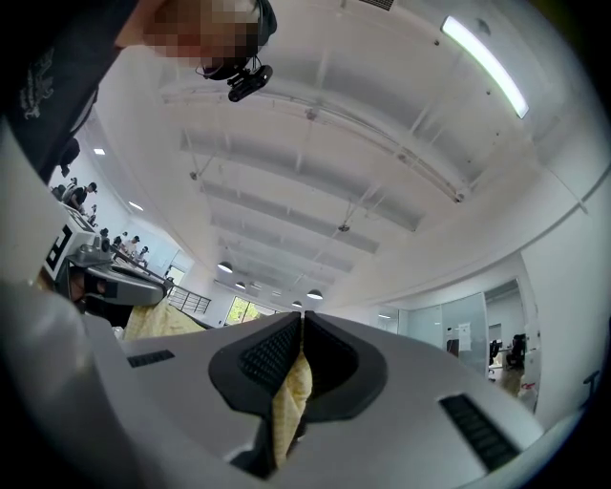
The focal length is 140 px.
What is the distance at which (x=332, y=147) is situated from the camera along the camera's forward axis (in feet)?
7.042

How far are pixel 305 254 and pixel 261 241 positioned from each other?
170.1cm

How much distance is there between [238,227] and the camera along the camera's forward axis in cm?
515.6

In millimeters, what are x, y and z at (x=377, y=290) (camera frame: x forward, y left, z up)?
(3729, -2087, -1438)

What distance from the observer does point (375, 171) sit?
2.260 metres

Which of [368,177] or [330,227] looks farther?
[330,227]

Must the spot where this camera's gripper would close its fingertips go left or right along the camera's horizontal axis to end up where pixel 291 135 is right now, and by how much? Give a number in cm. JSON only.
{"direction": "left", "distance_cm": 20.9}

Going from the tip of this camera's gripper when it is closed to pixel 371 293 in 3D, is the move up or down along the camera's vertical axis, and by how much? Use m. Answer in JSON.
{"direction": "down", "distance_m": 1.538}

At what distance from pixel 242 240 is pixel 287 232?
205.6 cm

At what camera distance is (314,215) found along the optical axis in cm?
368.2

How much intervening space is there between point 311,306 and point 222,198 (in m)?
6.957

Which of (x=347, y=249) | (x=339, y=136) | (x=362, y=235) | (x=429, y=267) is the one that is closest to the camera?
(x=339, y=136)

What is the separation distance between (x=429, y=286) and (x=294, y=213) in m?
3.583

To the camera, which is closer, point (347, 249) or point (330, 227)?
point (330, 227)

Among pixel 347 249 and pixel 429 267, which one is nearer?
pixel 429 267

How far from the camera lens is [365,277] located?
4.499 metres

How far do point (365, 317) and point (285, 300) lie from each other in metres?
4.812

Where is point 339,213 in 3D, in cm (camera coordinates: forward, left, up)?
(338.0, -84.3, 65.0)

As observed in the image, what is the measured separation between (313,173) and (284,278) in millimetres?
5528

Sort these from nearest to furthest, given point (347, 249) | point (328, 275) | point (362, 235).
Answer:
point (362, 235) < point (347, 249) < point (328, 275)

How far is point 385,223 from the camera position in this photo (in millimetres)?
3174

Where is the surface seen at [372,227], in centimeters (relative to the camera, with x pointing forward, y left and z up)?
(344.4, -173.6, 32.1)

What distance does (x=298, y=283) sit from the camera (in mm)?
7065

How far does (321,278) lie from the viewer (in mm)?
6318

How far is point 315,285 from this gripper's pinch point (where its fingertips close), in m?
7.122

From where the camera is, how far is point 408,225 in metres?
2.897

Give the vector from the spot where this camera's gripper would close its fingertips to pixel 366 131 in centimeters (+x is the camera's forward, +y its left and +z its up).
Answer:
(149.4, -84.9, 154.1)
